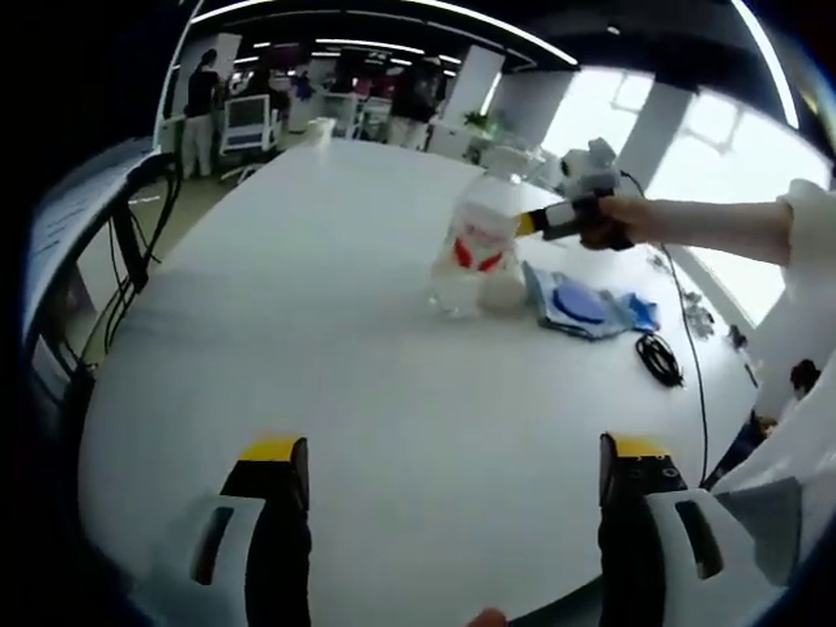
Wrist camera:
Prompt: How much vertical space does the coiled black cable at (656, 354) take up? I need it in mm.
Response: 15

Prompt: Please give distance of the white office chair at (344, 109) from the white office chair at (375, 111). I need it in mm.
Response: 482

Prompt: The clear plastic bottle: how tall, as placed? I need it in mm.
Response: 140

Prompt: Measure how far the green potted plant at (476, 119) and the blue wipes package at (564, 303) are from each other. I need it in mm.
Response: 3572

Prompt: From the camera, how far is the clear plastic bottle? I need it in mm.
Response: 250

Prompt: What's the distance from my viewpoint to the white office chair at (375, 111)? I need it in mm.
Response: 2321

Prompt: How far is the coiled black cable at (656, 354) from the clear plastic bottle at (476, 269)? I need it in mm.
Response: 392

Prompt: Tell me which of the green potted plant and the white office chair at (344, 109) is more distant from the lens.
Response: green potted plant

